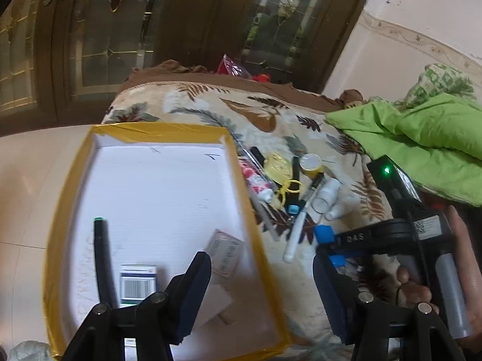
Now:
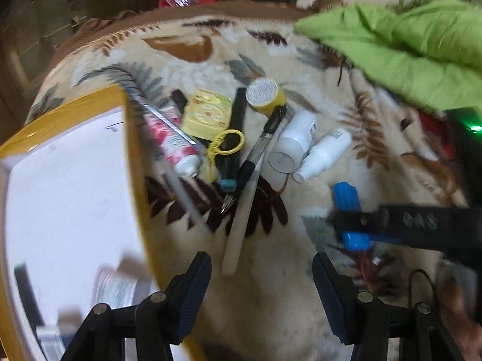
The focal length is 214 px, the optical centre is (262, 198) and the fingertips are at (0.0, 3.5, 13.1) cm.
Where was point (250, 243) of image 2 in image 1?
[301, 247]
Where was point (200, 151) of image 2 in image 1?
[273, 188]
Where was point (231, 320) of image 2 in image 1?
[286, 291]
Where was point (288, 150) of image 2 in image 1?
[325, 198]
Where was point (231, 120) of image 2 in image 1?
[293, 175]
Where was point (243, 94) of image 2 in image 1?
[297, 161]
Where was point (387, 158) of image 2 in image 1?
[383, 216]
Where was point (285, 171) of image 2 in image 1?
[320, 211]
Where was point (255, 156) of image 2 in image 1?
[306, 198]
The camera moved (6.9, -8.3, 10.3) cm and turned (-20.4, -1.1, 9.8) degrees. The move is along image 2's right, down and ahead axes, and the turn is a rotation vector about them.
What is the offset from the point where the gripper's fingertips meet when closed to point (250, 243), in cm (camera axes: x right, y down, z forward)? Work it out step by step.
Same point in image 1: (301, 247)
Lens distortion: small
Corrected for the turn = (301, 247) rotated by (20.4, 1.1, -9.8) degrees = (306, 163)
Shift in y = 163 - 243 = -80 px
Pixels from centre = 163 - 198 = -35 px
Depth = (focal length × move down - pixels from centre × move ahead) / shift = (214 × (-8.3) - (-35) × 10.3) / (-80) = (-1776.2 - (-360.5)) / (-80) = -1415.7 / (-80) = 17.7 cm
Right of the camera = (x - centre x) × depth / focal length = (250 - 262) × 17.7 / 214 = -1.0 cm
Down from the camera = (y - centre y) × depth / focal length = (243 - 198) × 17.7 / 214 = 3.7 cm
Offset = (right, down, depth) - fingertips = (-1.0, 3.7, 17.7) - (0.0, 3.5, 13.1) = (-1.0, 0.2, 4.6) cm
Is that point where the fingertips would close? no
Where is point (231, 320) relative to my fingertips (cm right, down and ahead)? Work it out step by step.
Same point in image 1: (286, 291)
Lens distortion: large, but it has little effect on this depth
Corrected for the turn = (286, 291) rotated by (20.4, 1.1, -9.8) degrees = (296, 205)
Shift in y = 205 - 320 = -115 px
Pixels from centre = 205 - 198 = 7 px
Depth = (focal length × move down - pixels from centre × move ahead) / shift = (214 × (-8.3) - 7 × 10.3) / (-115) = (-1776.2 - 72.1) / (-115) = -1848.3 / (-115) = 16.1 cm
Right of the camera ≈ -2.7 cm
Down from the camera ≈ 10.4 cm
Offset = (right, down, depth) - fingertips = (-2.7, 10.4, 16.1) - (0.0, 3.5, 13.1) = (-2.7, 6.9, 3.0) cm
Is that point where the fingertips would close? no
